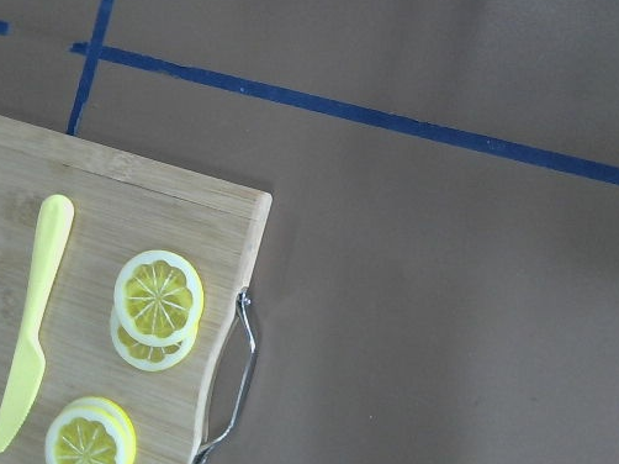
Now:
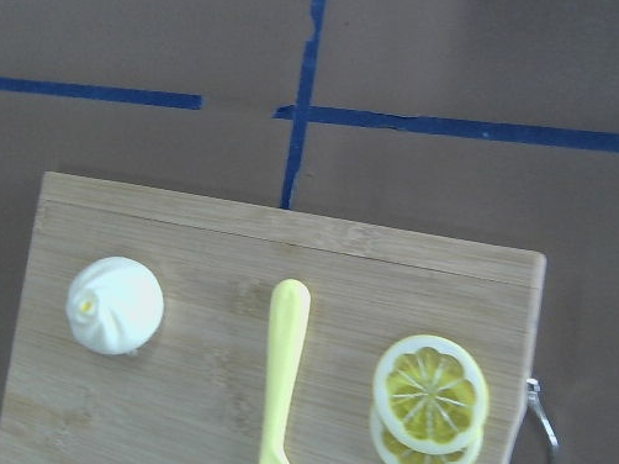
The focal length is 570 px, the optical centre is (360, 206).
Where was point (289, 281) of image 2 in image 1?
[56, 196]
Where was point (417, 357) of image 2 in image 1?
[152, 267]
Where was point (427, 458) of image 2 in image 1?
[151, 350]
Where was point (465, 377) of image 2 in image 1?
[187, 286]
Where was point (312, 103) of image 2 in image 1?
[104, 42]
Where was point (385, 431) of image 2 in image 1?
[120, 326]
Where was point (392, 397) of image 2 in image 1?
[128, 299]
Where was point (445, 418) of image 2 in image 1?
[167, 318]
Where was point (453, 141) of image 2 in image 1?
[215, 91]
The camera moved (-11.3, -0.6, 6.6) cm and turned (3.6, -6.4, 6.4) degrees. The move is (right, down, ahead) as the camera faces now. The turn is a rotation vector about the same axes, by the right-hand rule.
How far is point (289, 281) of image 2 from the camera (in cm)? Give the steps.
Same point in image 1: (56, 196)
Lens distortion: small
Without the rotation = (56, 196) rotated by (-3.6, 6.4, -6.4) degrees = (135, 260)
Disparity in x = 135 - 289 = -154 px
Pixels from centre = 135 - 360 = -225 px
Depth = (focal length × move right - pixels from centre × move ahead) / disparity = (570 × (-11.3) - (-225) × 6.6) / (-154) = (-6441 - (-1485)) / (-154) = -4956 / (-154) = 32.2 cm
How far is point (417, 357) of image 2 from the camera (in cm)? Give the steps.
Same point in image 1: (152, 267)
Lens distortion: small
Without the rotation = (152, 267) rotated by (-3.6, 6.4, -6.4) degrees = (230, 320)
Disparity in x = 230 - 417 = -187 px
Pixels from centre = 230 - 360 = -130 px
Depth = (focal length × move right - pixels from centre × move ahead) / disparity = (570 × (-11.3) - (-130) × 6.6) / (-187) = (-6441 - (-858)) / (-187) = -5583 / (-187) = 29.9 cm
